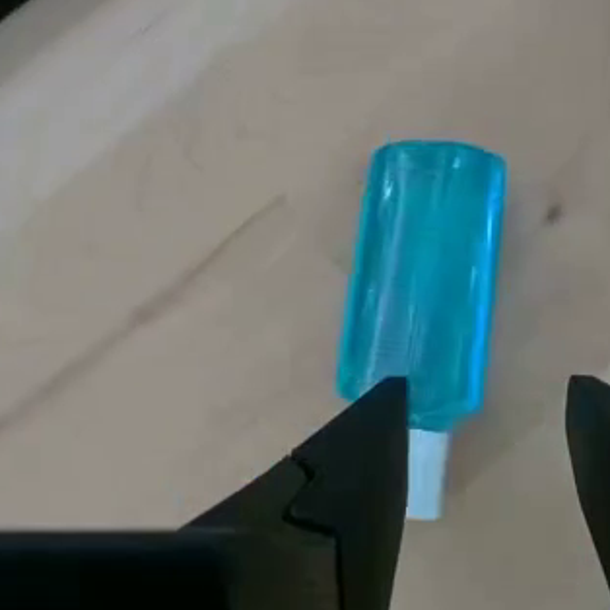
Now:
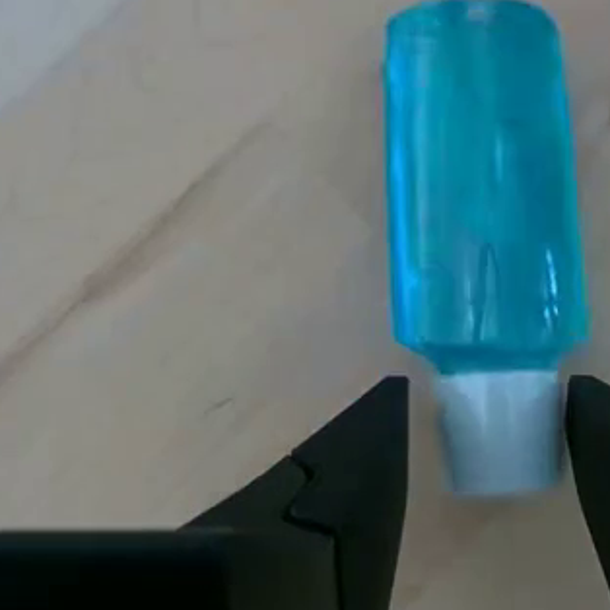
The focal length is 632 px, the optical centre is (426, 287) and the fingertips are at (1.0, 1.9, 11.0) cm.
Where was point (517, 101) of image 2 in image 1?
[459, 228]
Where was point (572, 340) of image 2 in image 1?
[464, 410]
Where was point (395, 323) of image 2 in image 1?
[342, 378]
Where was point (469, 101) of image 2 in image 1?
[424, 225]
